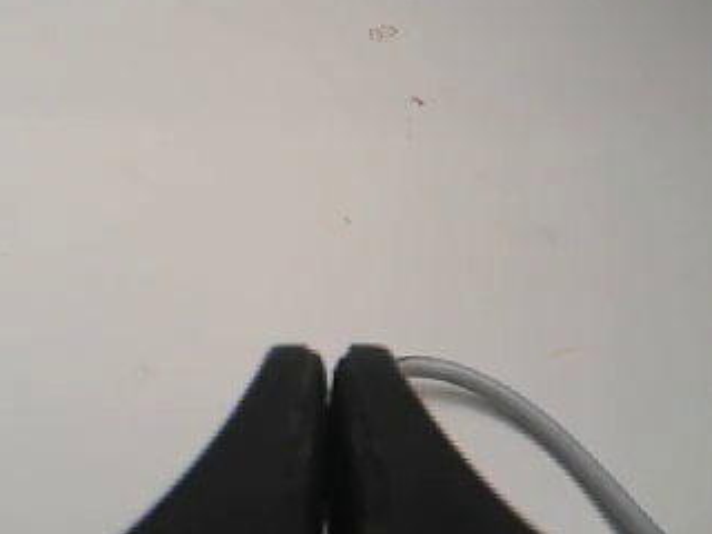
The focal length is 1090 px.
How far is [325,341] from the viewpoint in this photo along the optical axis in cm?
38.1

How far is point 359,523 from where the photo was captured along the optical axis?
3.46 inches

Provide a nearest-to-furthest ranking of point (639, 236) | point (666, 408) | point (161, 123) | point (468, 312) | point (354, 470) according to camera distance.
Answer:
1. point (354, 470)
2. point (666, 408)
3. point (468, 312)
4. point (639, 236)
5. point (161, 123)

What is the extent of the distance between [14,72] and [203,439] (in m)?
0.250

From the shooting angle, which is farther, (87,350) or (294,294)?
(294,294)

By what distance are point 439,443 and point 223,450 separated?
0.060ft

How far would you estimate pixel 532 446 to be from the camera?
35.0cm

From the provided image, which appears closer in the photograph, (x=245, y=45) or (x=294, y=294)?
(x=294, y=294)

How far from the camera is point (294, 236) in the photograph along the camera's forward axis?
42.6 cm

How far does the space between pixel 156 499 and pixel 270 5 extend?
1.094 ft

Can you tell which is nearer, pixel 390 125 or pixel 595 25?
pixel 390 125

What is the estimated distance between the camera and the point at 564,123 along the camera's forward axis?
0.505m

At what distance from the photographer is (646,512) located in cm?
32.7

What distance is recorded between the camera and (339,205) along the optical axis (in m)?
0.443

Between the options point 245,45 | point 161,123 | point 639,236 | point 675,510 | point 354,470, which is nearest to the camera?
point 354,470

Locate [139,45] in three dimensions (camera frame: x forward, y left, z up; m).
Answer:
(0.540, 0.109, 0.111)

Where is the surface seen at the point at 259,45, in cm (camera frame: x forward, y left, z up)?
(54.7, 4.9, 11.2)

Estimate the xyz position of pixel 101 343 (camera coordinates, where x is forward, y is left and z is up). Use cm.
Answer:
(37.3, 8.7, -2.6)

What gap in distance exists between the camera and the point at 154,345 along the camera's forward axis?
1.227 ft

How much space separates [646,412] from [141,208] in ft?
0.670

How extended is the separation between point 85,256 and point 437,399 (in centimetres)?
14.3

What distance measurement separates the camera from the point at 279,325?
38.6cm

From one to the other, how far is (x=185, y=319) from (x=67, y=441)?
64 millimetres
